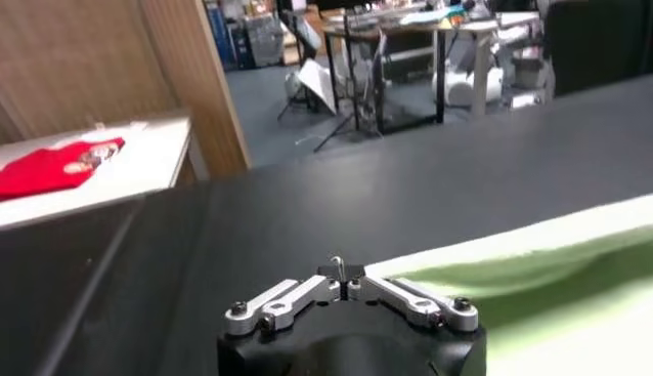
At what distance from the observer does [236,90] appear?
480.6 cm

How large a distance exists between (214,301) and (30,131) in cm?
121.1

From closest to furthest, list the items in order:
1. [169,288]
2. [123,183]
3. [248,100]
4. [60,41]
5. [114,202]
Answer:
[169,288]
[114,202]
[123,183]
[60,41]
[248,100]

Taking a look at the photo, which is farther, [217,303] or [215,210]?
[215,210]

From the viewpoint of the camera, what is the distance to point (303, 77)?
311.0 cm

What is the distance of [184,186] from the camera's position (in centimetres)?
56.3

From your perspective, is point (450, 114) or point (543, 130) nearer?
point (543, 130)

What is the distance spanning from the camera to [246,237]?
42.1 cm

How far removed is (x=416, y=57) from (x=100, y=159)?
12.460ft

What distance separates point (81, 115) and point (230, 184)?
3.182 ft

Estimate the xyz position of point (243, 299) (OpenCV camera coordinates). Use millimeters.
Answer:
(-83, 111, 333)

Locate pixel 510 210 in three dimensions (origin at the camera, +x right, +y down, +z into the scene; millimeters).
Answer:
(214, 26, 389)

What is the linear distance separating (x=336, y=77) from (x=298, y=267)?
3.182 metres

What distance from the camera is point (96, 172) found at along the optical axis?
684 millimetres

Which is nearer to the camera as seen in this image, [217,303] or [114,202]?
[217,303]

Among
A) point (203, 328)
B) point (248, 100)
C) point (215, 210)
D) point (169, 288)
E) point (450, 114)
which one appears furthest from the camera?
point (248, 100)

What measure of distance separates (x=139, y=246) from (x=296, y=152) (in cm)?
224.7

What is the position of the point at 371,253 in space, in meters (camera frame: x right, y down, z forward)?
(0.048, 0.071, 0.364)

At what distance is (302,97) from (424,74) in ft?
4.871

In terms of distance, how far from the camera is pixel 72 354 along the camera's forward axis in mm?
305

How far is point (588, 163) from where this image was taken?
1.462 feet

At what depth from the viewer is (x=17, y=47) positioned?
3.349ft

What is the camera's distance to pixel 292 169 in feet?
1.830
